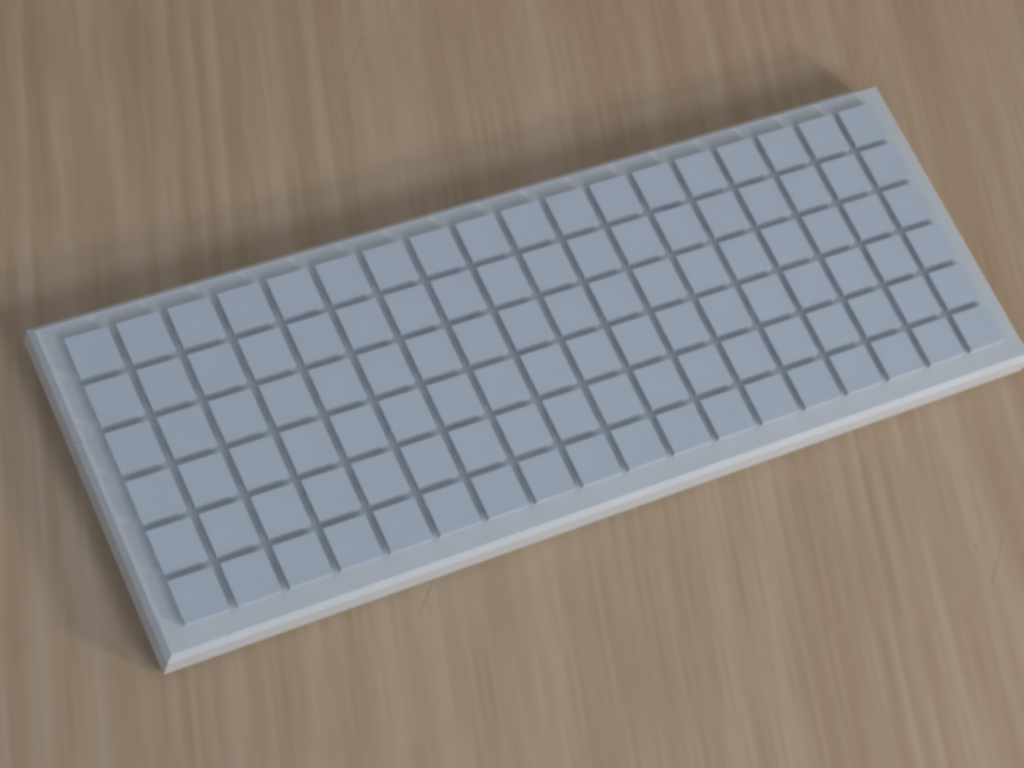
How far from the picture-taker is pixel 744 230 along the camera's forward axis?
93.9cm

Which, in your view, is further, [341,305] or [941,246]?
[941,246]

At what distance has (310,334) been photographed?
0.87 meters

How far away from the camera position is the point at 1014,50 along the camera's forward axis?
3.383ft

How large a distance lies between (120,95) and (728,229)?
0.23m

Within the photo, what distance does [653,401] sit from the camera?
0.89 m

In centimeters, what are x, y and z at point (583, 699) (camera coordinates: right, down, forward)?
(2.5, 10.9, 85.2)

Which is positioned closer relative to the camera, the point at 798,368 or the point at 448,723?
the point at 448,723

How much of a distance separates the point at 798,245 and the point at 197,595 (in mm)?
275

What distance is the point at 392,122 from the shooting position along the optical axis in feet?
3.08

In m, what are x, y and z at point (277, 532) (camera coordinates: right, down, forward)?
(-0.079, 0.050, 0.833)

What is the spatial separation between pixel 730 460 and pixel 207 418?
19.0 cm

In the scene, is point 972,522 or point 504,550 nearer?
point 504,550

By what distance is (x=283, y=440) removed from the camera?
2.784 feet

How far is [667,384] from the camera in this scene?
0.90 m

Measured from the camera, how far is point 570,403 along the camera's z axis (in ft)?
2.90

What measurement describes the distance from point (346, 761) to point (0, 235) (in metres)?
0.23
